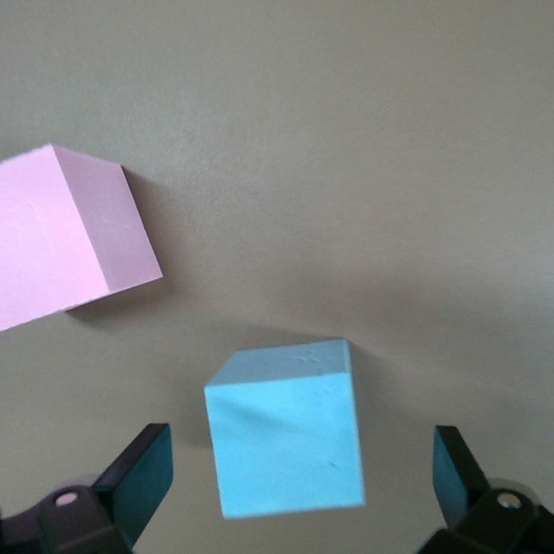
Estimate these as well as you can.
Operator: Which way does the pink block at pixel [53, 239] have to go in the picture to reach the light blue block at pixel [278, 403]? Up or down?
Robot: Down.
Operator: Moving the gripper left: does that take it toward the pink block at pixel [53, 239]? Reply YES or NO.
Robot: YES.
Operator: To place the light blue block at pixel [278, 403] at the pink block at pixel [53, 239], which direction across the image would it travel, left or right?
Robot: Left.
